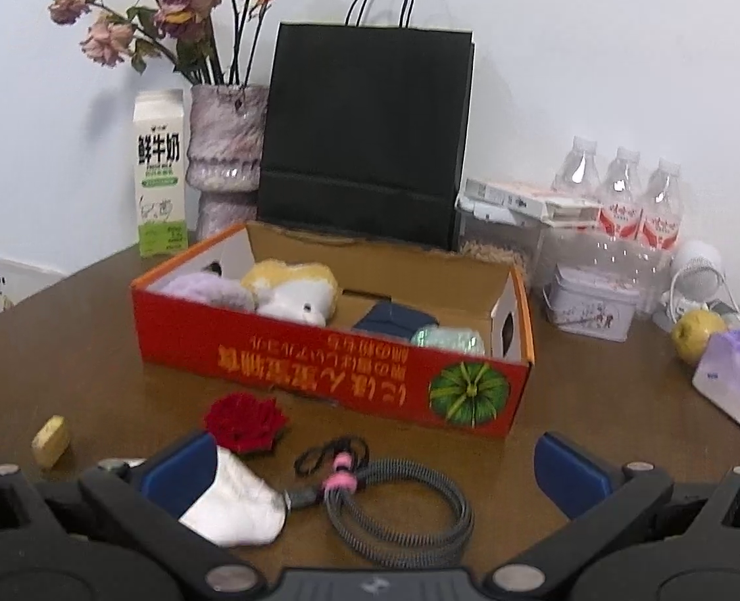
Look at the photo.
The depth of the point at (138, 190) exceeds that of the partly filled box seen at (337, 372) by 24.9 cm.
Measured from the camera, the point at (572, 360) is 49.2 cm away.
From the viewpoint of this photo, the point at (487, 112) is 62.8 cm away.
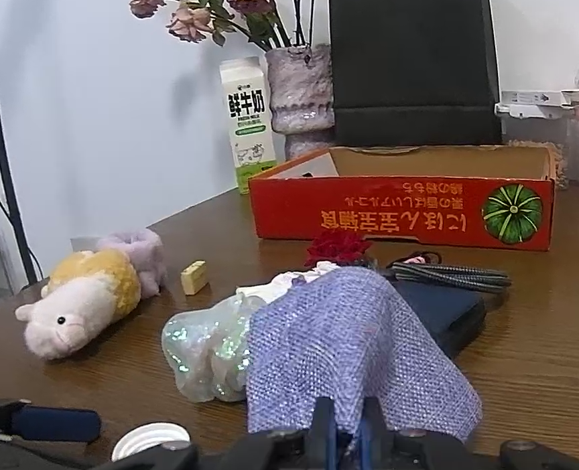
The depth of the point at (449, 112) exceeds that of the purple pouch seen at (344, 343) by 54.5 cm.
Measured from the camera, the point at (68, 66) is 127.1 cm away.
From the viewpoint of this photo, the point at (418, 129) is 73.6 cm away.
